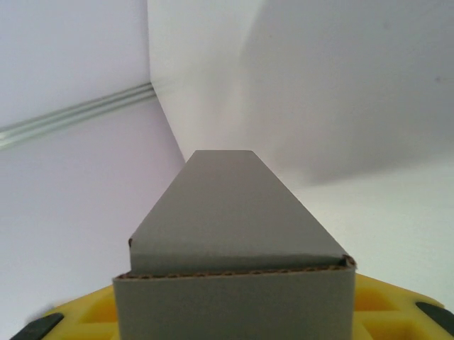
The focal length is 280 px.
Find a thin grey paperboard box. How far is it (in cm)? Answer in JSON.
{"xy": [234, 261], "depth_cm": 5.6}
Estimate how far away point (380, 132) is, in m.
0.14
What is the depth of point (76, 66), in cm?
52.3
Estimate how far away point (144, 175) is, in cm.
73.9
